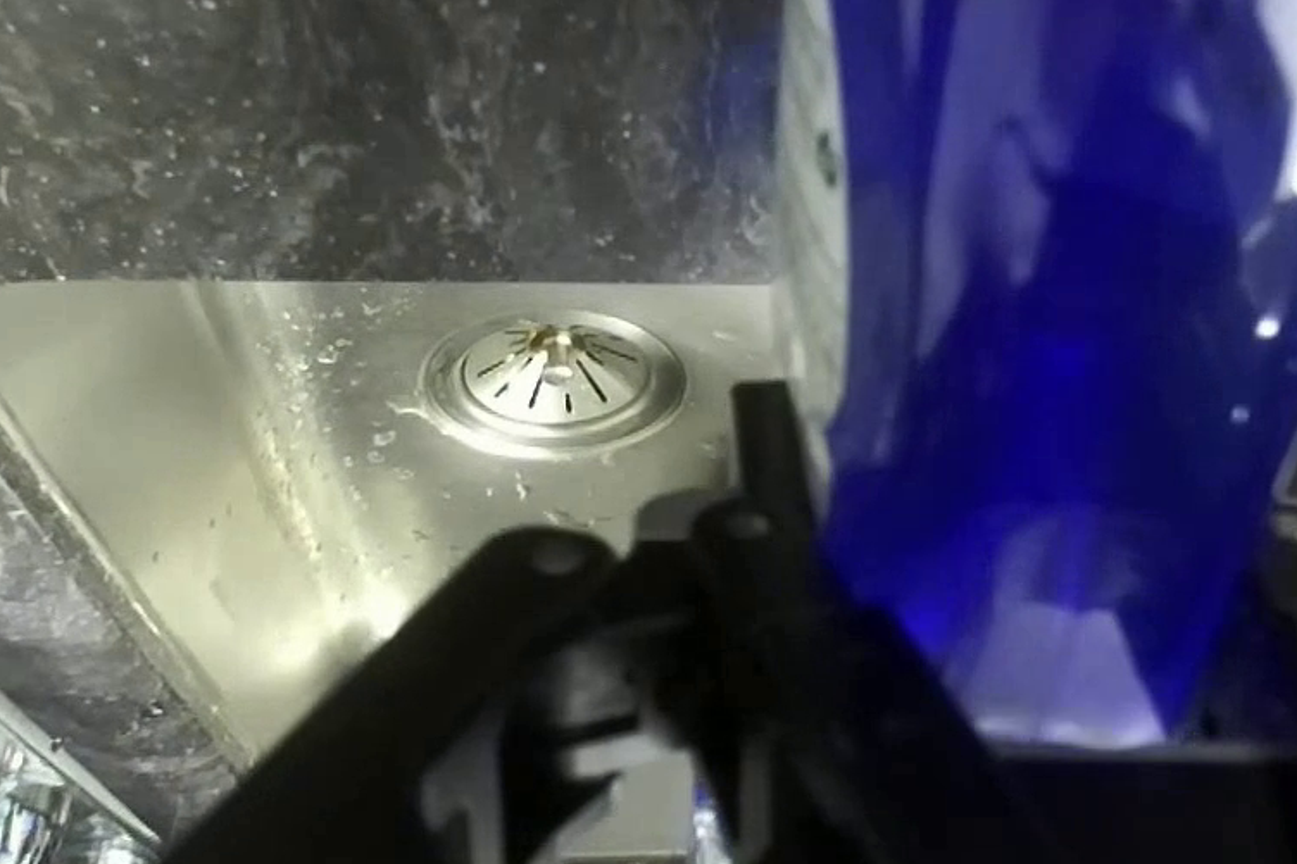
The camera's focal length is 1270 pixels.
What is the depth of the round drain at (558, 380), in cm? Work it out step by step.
Actual size: about 11.3 cm
Opposite edges: (429, 396), (679, 367)
Apparent size = sqrt((679 - 429)^2 + (396 - 367)^2) = 252 px
Distance from the camera = focal length * actual size / apparent size = 1270 * 11.3 / 252 = 56.9 cm
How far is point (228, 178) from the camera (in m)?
0.239
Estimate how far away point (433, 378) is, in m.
0.554
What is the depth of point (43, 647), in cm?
41.2
